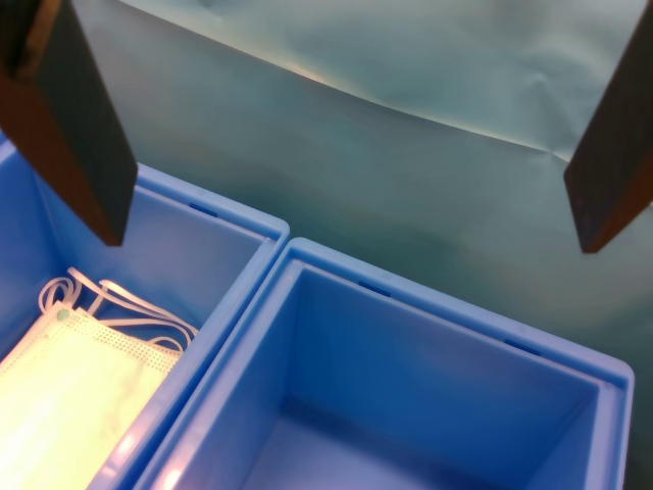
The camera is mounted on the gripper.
Question: Find out if the point at (387, 419) is farther than 10 cm from the camera
Return a boolean.
Answer: True

Question: What's the distance to the point at (462, 337) from the camera position in cm? No need to be exact.
Answer: Approximately 26 cm

Question: Which is nearer to the camera, would you say: the point at (45, 216) or the point at (420, 159)?
Answer: The point at (45, 216)

Question: The point at (558, 97) or the point at (504, 432), farther from camera?
Answer: The point at (558, 97)

Question: Camera distance of the point at (575, 51) in cm? No need to be exact.
Answer: Approximately 33 cm

